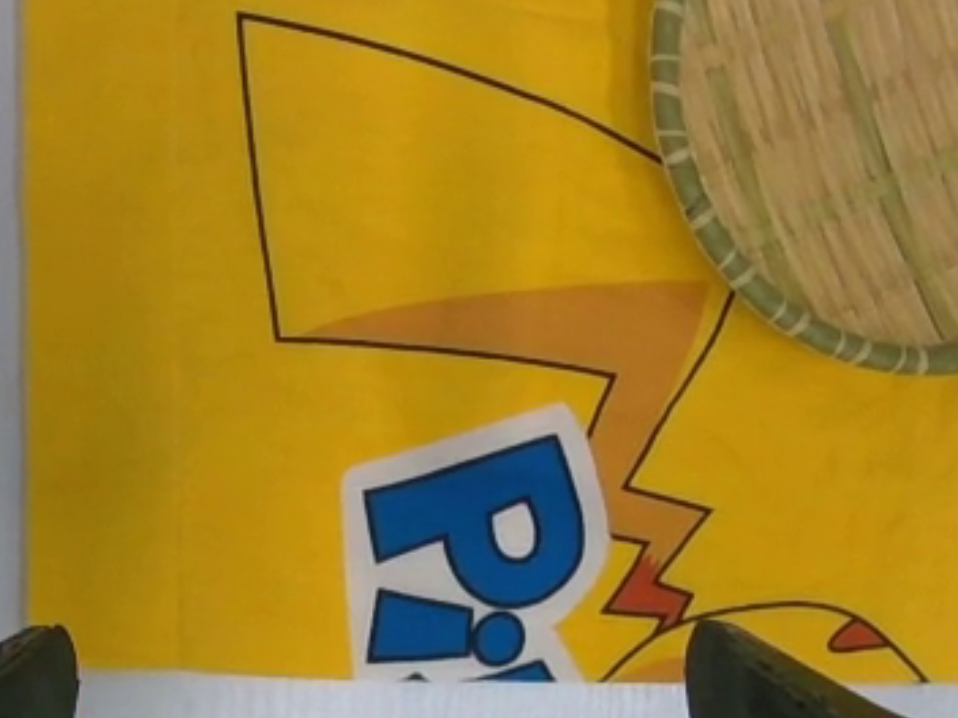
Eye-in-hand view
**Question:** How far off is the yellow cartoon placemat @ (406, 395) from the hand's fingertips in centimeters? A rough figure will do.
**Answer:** 18 centimetres

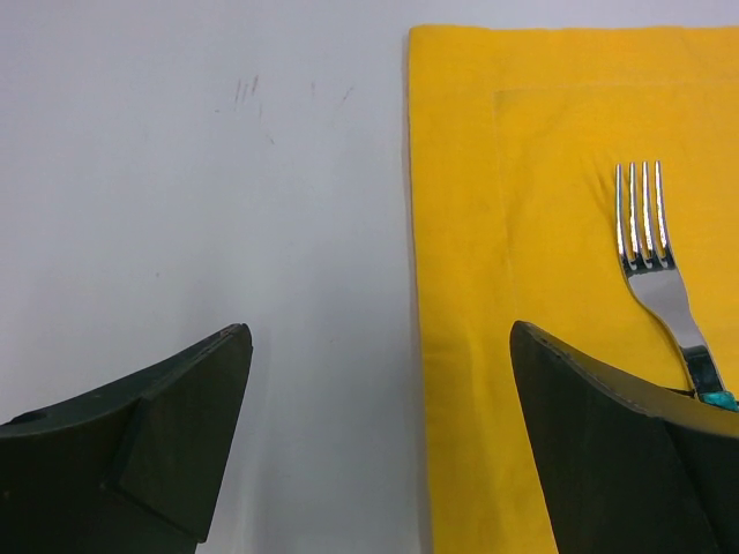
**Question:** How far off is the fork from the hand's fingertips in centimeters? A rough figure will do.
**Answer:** 13 centimetres

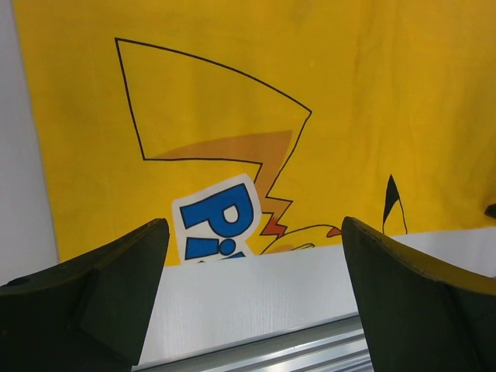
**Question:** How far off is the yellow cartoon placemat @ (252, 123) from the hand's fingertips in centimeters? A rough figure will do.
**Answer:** 14 centimetres

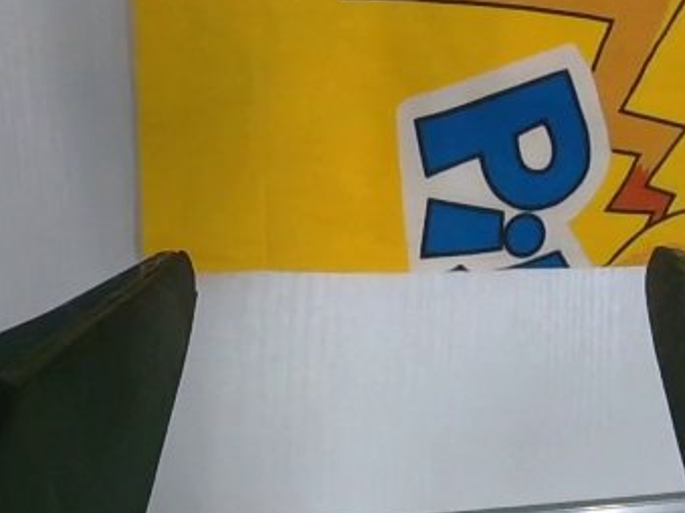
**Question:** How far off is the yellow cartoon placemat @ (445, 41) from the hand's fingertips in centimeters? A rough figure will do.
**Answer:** 16 centimetres

